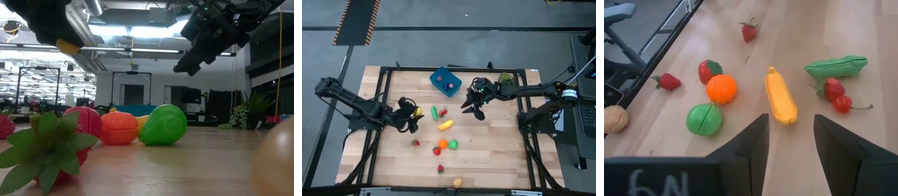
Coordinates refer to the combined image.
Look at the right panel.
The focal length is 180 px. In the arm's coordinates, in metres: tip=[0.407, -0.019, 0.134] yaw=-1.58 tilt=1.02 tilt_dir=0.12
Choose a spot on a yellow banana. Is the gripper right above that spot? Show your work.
Yellow banana: at (781, 97)
Going straight down, the gripper lands at: (804, 180)
Offset right in the image ≈ -0.022 m
Offset up in the image ≈ 0.105 m
Image right, in the arm's axes = (cos(yaw), sin(yaw)) = (cos(-1.58), sin(-1.58)) = (-0.009, -1.000)
Image up, in the arm's axes = (-sin(yaw), cos(yaw)) = (1.000, -0.009)
Move = offset right × image right + offset up × image up = -0.022 × (-0.009, -1.000) + 0.105 × (1.000, -0.009) = (0.105, 0.021) m
Target = tip + move = (0.407, -0.019) + (0.105, 0.021) = (0.512, 0.002) m
Length of the move = √(0.105² + 0.021²) = 0.107 m
Lined up (within 0.02 m)? 0.107 ≥ 0.02, so no
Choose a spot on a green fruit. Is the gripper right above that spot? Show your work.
Green fruit: at (703, 119)
Going straight down, the gripper lands at: (804, 180)
Offset right in the image ≈ -0.133 m
Offset up in the image ≈ 0.075 m
Image right, in the arm's axes = (cos(yaw), sin(yaw)) = (cos(-1.58), sin(-1.58)) = (-0.009, -1.000)
Image up, in the arm's axes = (-sin(yaw), cos(yaw)) = (1.000, -0.009)
Move = offset right × image right + offset up × image up = -0.133 × (-0.009, -1.000) + 0.075 × (1.000, -0.009) = (0.076, 0.132) m
Target = tip + move = (0.407, -0.019) + (0.076, 0.132) = (0.483, 0.113) m
Length of the move = √(0.076² + 0.132²) = 0.152 m
Lined up (within 0.02 m)? 0.152 ≥ 0.02, so no
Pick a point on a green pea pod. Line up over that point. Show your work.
Green pea pod: at (836, 66)
Going straight down, the gripper lands at: (804, 180)
Offset right in the image ≈ 0.065 m
Offset up in the image ≈ 0.152 m
Image right, in the arm's axes = (cos(yaw), sin(yaw)) = (cos(-1.58), sin(-1.58)) = (-0.009, -1.000)
Image up, in the arm's axes = (-sin(yaw), cos(yaw)) = (1.000, -0.009)
Move = offset right × image right + offset up × image up = 0.065 × (-0.009, -1.000) + 0.152 × (1.000, -0.009) = (0.151, -0.066) m
Target = tip + move = (0.407, -0.019) + (0.151, -0.066) = (0.558, -0.085) m
Length of the move = √(0.151² + (-0.066)²) = 0.165 m
Already lined up (within 0.02 m)? 0.165 ≥ 0.02, so no
